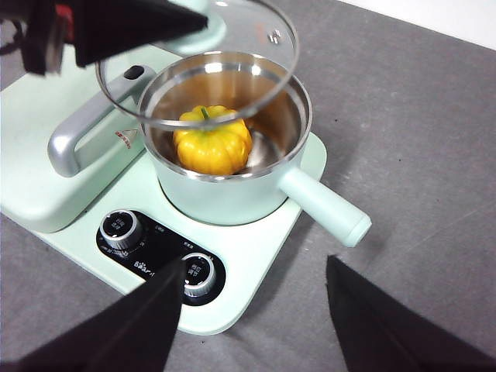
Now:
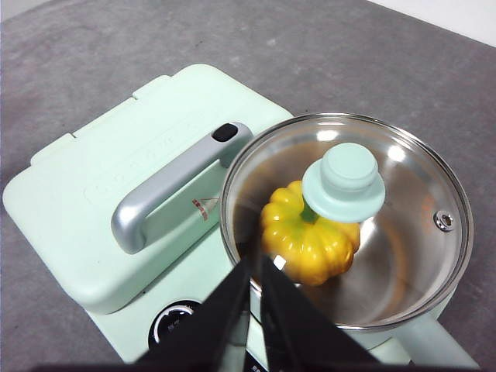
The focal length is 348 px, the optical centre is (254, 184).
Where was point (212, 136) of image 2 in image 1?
[124, 75]
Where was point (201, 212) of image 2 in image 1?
[124, 141]
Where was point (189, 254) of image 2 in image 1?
[120, 179]
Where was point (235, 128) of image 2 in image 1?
[142, 68]
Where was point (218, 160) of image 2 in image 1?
[131, 96]
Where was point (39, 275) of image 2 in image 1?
out of view
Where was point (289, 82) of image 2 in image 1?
hidden
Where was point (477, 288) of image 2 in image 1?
[345, 176]
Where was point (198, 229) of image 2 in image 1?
[124, 156]
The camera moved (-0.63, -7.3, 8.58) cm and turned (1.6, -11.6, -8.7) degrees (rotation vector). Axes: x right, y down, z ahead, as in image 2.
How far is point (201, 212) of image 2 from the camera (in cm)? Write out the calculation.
Match in image 1: (124, 141)
Lens distortion: small
Without the rotation = (124, 141) rotated by (-1.6, 11.6, 8.7) degrees = (206, 140)
Parallax in y = 140 - 212 = -72 px
Pixels from centre = 140 - 184 = -44 px
Depth = (focal length * move down - pixels from centre * move ahead) / parallax = (348 * (-7.3) - (-44) * 8.58) / (-72) = (-2540.4 - (-377.52)) / (-72) = -2162.88 / (-72) = 30.0 cm
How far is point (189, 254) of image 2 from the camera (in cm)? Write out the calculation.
Match in image 1: (120, 179)
Lens distortion: small
Without the rotation = (120, 179) rotated by (-1.6, 11.6, 8.7) degrees = (197, 175)
Parallax in y = 175 - 254 = -79 px
Pixels from centre = 175 - 184 = -9 px
Depth = (focal length * move down - pixels from centre * move ahead) / parallax = (348 * (-7.3) - (-9) * 8.58) / (-79) = (-2540.4 - (-77.22)) / (-79) = -2463.18 / (-79) = 31.2 cm
